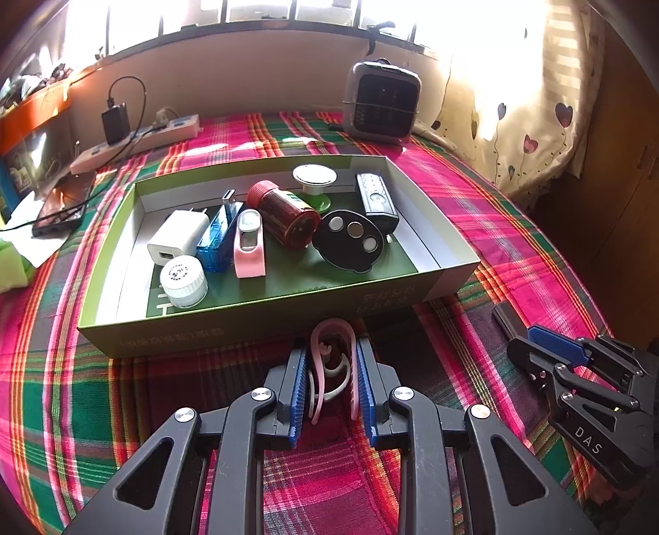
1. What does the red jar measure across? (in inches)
1.2in
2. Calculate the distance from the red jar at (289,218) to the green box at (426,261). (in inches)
4.3in
